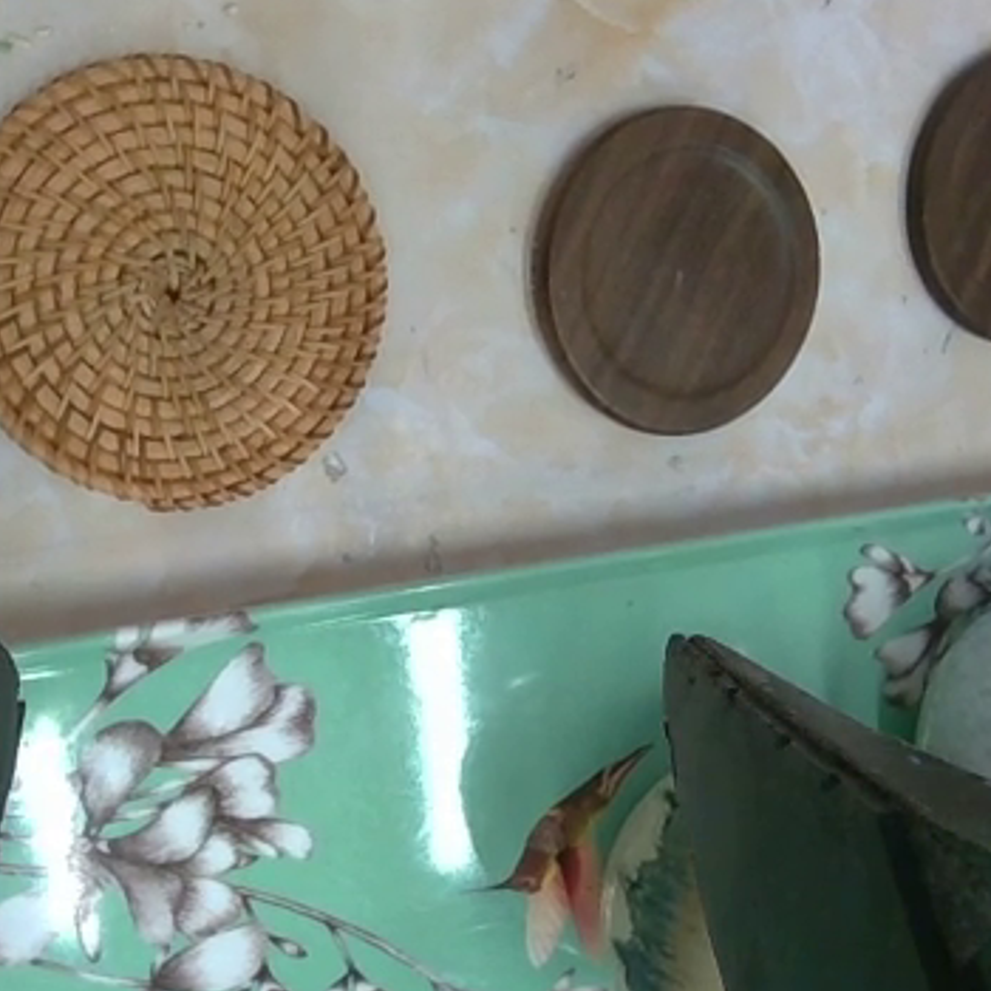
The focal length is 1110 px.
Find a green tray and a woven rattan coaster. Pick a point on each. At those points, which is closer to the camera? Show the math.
Green tray: pixel (247, 983), depth ≈ 30.2 cm
Woven rattan coaster: pixel (165, 284), depth ≈ 26.8 cm
Comparison: 26.8 < 30.2
Answer: woven rattan coaster
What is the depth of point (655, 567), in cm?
31.7
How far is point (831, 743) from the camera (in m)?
0.103
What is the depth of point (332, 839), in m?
0.303
